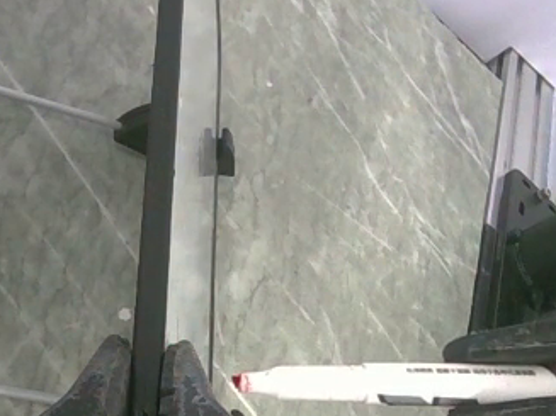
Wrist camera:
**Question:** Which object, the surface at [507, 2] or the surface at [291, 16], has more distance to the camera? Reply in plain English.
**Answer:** I think the surface at [507, 2].

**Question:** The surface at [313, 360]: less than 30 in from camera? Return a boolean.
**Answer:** True

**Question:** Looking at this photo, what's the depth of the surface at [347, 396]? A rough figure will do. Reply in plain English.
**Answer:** Somewhere near 7 in.

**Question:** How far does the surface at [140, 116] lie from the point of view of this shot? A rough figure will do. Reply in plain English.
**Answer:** 16 in, roughly.

